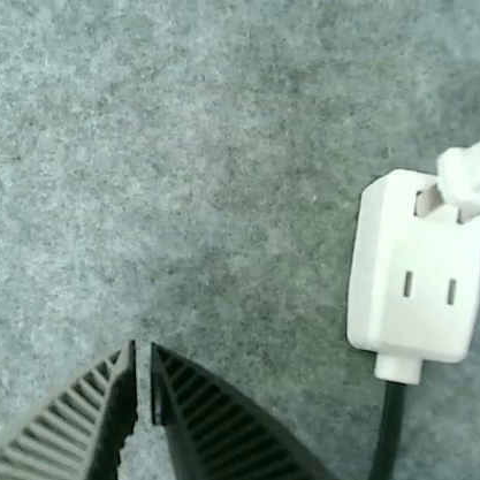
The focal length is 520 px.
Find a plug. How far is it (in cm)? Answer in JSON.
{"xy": [419, 253], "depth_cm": 13.7}
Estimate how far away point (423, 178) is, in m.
0.139
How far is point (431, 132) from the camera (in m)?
0.162
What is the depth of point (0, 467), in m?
0.084
